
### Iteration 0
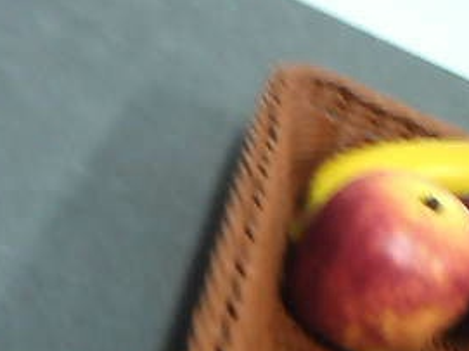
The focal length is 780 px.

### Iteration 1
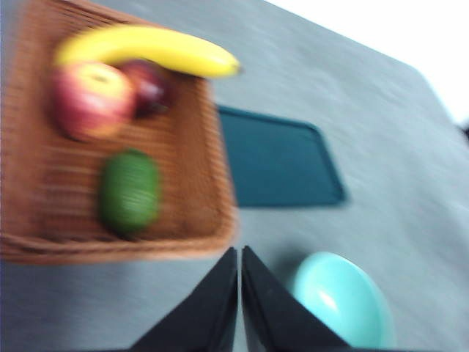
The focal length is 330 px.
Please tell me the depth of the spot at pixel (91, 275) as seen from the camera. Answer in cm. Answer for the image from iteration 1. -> roughly 29.0 cm
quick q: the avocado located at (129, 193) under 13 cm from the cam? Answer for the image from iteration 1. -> no
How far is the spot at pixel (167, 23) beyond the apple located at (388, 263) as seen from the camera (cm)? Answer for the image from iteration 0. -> roughly 27.1 cm
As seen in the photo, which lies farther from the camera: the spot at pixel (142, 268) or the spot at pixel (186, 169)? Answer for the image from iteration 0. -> the spot at pixel (186, 169)
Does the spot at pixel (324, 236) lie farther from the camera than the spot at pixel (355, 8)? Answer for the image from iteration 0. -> no
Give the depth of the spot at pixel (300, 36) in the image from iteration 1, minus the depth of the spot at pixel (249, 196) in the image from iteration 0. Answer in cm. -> 48.7 cm
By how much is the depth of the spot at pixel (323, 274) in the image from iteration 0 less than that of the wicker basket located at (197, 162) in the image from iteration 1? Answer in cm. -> 6.6 cm
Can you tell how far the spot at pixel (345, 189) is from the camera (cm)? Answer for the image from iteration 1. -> roughly 55.4 cm
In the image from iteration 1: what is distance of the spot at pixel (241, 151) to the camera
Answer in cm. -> roughly 46.7 cm
